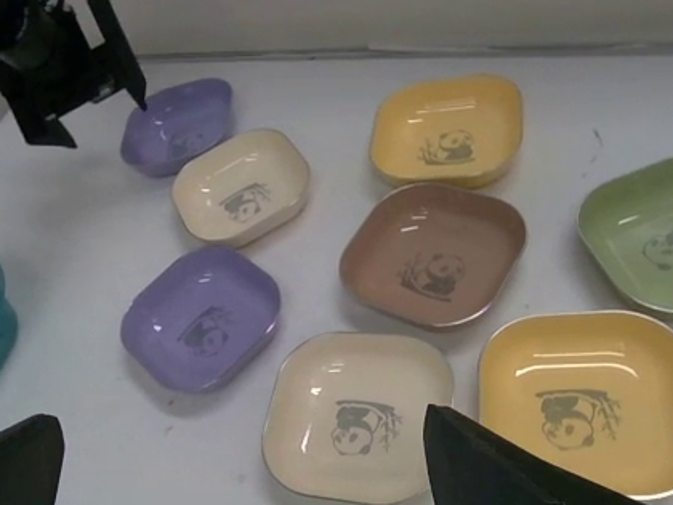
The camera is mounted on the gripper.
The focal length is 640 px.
If only the left half of the picture were blacked out, would the purple plate at pixel <199, 323> be mostly blacked out too?
a: yes
b: no
a

Suppose someone pokes the yellow-orange plate at pixel <598, 393> so it slides right in the picture; does it go away from the centre or toward the centre of the frame?
a: away from the centre
b: toward the centre
a

